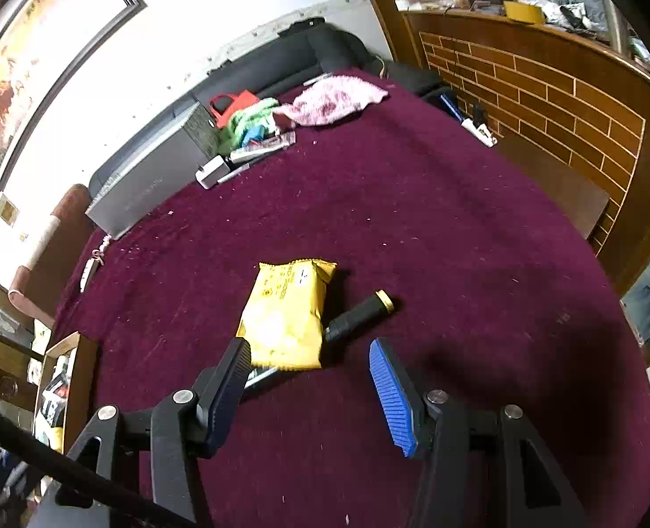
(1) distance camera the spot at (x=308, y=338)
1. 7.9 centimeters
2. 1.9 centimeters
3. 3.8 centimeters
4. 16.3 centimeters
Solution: 4
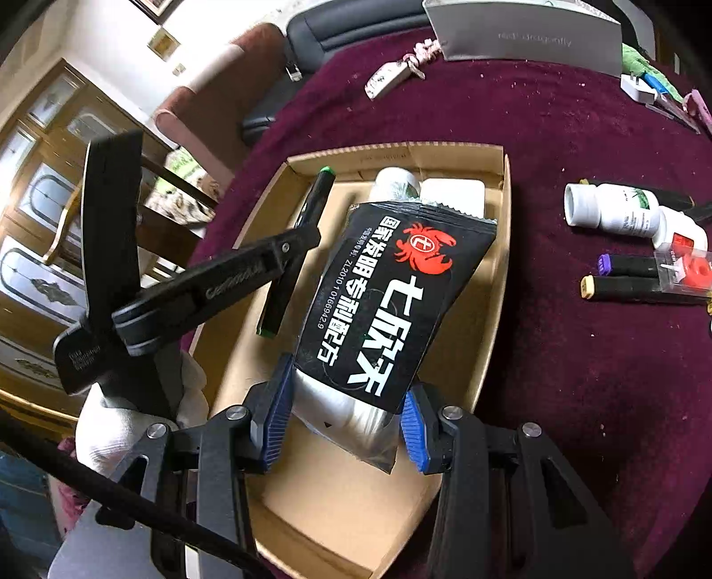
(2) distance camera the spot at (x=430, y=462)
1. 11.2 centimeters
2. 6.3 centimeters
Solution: 2
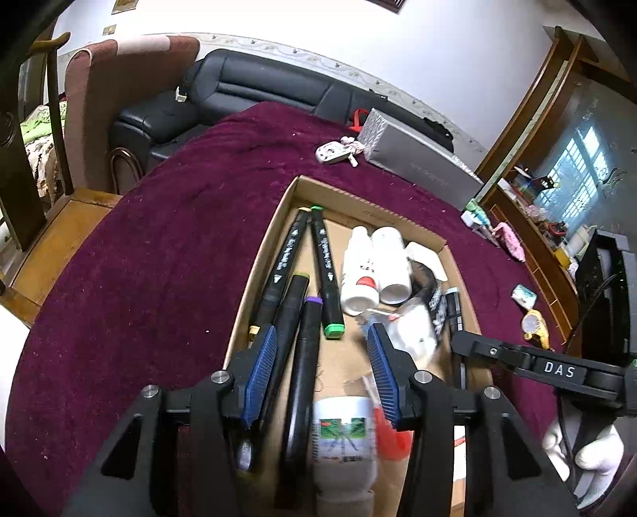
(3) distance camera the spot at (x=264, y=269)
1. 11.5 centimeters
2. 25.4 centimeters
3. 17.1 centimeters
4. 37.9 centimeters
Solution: 3
